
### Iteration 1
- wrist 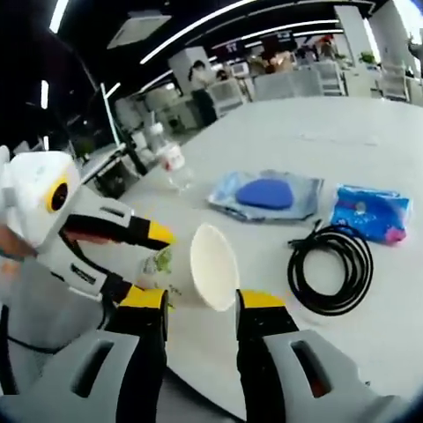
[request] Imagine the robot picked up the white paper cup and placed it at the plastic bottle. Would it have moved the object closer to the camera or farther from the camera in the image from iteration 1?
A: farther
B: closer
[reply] A: farther
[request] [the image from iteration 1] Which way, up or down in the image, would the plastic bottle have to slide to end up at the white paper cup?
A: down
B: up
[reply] A: down

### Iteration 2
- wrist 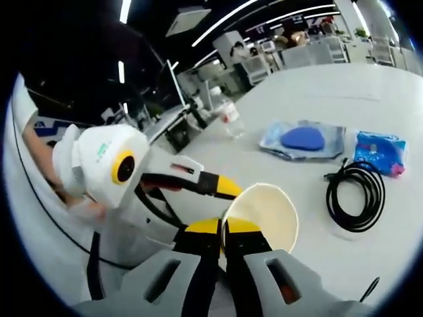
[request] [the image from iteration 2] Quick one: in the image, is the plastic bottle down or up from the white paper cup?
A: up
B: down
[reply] A: up
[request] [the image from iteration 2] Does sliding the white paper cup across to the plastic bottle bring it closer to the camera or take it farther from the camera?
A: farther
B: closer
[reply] A: farther
